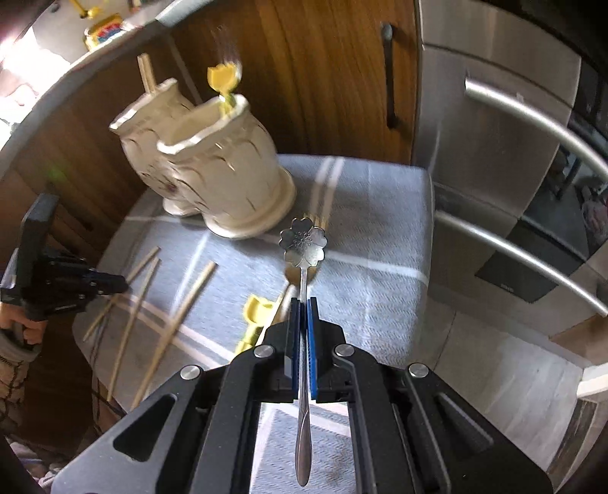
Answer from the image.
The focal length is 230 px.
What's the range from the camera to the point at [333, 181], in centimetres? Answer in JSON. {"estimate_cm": 24.1}
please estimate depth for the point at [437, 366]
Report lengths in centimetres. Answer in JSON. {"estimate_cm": 51.6}
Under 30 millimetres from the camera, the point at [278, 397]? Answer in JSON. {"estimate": false}
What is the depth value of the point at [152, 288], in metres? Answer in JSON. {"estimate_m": 0.223}
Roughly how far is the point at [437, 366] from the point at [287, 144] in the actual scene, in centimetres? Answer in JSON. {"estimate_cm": 68.1}
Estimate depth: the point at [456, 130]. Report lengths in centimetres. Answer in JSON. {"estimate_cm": 22.0}
